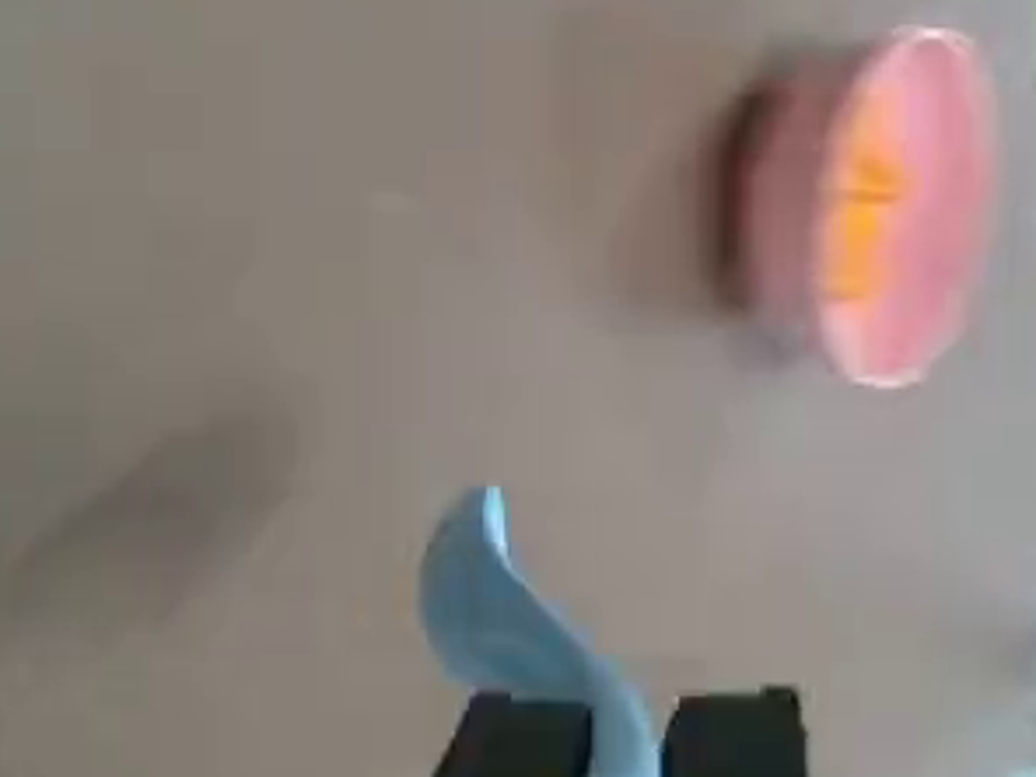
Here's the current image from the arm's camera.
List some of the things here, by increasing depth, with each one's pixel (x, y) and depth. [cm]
pink bowl: [866, 183]; 54.5 cm
orange object: [869, 169]; 54.7 cm

